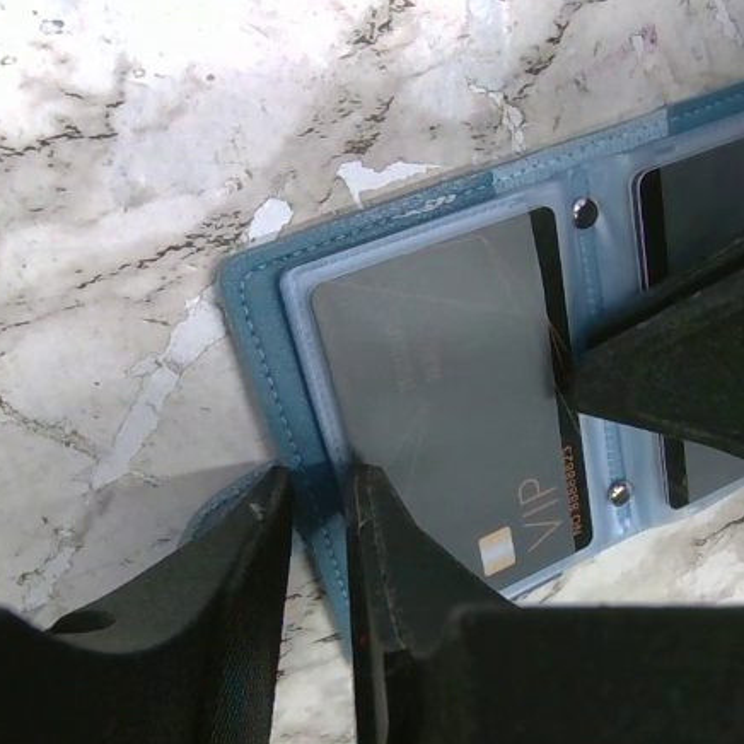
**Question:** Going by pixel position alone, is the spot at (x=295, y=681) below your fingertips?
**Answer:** Yes.

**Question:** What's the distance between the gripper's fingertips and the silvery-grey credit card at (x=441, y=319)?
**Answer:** 4.1 cm.

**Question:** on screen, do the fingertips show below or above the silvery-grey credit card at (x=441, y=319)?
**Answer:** Below.

